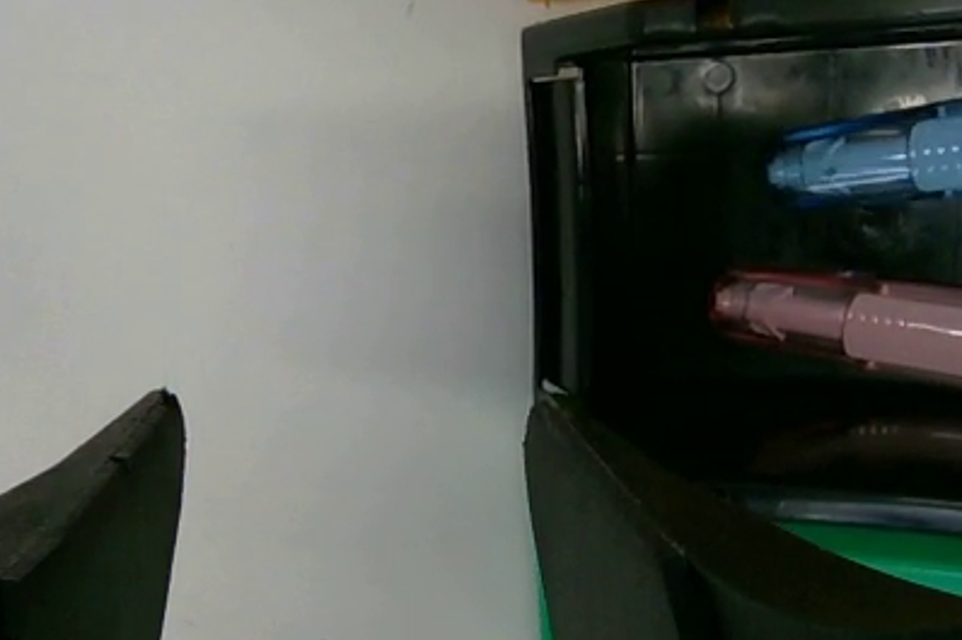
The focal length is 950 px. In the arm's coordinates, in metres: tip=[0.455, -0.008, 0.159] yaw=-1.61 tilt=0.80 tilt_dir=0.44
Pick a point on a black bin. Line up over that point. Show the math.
Black bin: pixel (574, 165)
Going straight down, the gripper lands at: (561, 278)
Gap right in the picture ≈ 0.003 m
Gap up in the picture ≈ 0.031 m
Picture right, in the arm's axes = (cos(yaw), sin(yaw)) = (cos(-1.61), sin(-1.61)) = (-0.039, -0.999)
Picture up, in the arm's axes = (-sin(yaw), cos(yaw)) = (0.999, -0.039)
Move = gap right × picture right + gap up × picture up = 0.003 × (-0.039, -0.999) + 0.031 × (0.999, -0.039) = (0.031, -0.004) m
New position = tip + move = (0.455, -0.008) + (0.031, -0.004) = (0.486, -0.012) m
Distance to move = √(0.031² + (-0.004)²) = 0.031 m
Lined up before the move (within 0.02 m)? 0.031 ≥ 0.02, so no
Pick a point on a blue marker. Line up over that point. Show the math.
Blue marker: pixel (951, 146)
Going straight down, the gripper lands at: (561, 278)
Gap right in the picture ≈ 0.095 m
Gap up in the picture ≈ 0.037 m
Picture right, in the arm's axes = (cos(yaw), sin(yaw)) = (cos(-1.61), sin(-1.61)) = (-0.039, -0.999)
Picture up, in the arm's axes = (-sin(yaw), cos(yaw)) = (0.999, -0.039)
Move = gap right × picture right + gap up × picture up = 0.095 × (-0.039, -0.999) + 0.037 × (0.999, -0.039) = (0.033, -0.096) m
New position = tip + move = (0.455, -0.008) + (0.033, -0.096) = (0.488, -0.104) m
Distance to move = √(0.033² + (-0.096)²) = 0.102 m
Lined up before the move (within 0.02 m)? 0.102 ≥ 0.02, so no
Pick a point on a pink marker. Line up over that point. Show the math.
Pink marker: pixel (888, 327)
Going straight down, the gripper lands at: (561, 278)
Gap right in the picture ≈ 0.084 m
Gap up in the picture ≈ -0.013 m
Picture right, in the arm's axes = (cos(yaw), sin(yaw)) = (cos(-1.61), sin(-1.61)) = (-0.039, -0.999)
Picture up, in the arm's axes = (-sin(yaw), cos(yaw)) = (0.999, -0.039)
Move = gap right × picture right + gap up × picture up = 0.084 × (-0.039, -0.999) + (-0.013) × (0.999, -0.039) = (-0.016, -0.083) m
New position = tip + move = (0.455, -0.008) + (-0.016, -0.083) = (0.439, -0.091) m
Distance to move = √((-0.016)² + (-0.083)²) = 0.085 m
Lined up before the move (within 0.02 m)? 0.085 ≥ 0.02, so no
